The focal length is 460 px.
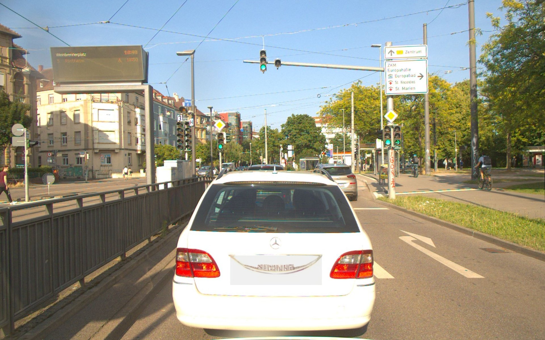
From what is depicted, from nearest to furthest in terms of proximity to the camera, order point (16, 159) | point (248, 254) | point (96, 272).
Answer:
point (248, 254), point (96, 272), point (16, 159)

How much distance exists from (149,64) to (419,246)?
623 cm

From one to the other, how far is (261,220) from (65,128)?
79986 millimetres

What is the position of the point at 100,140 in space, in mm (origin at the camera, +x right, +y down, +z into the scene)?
(-28258, -4032, 73326)

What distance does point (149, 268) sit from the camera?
6.32m

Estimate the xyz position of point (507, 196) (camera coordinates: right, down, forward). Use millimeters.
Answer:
(8760, 1068, 17398)

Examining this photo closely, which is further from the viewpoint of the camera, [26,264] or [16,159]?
[16,159]

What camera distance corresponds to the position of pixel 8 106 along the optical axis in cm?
4171

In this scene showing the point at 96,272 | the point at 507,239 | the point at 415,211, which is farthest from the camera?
the point at 415,211

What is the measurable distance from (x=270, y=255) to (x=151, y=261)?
388 cm

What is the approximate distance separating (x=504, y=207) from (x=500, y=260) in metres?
7.04

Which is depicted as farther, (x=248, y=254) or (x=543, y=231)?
(x=543, y=231)

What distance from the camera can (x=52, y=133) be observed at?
76785 mm

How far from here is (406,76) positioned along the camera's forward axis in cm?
1901

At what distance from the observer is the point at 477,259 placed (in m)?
7.76

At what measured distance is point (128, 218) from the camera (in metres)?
6.61

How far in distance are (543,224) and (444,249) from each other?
2997 mm

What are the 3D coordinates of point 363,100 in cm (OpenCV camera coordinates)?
(1308, -958, 6897)

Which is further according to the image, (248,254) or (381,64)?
(381,64)

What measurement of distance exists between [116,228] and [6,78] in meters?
52.8

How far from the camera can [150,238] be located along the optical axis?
7.74m

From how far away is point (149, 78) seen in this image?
28.8 feet

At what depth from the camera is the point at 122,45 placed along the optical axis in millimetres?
8092
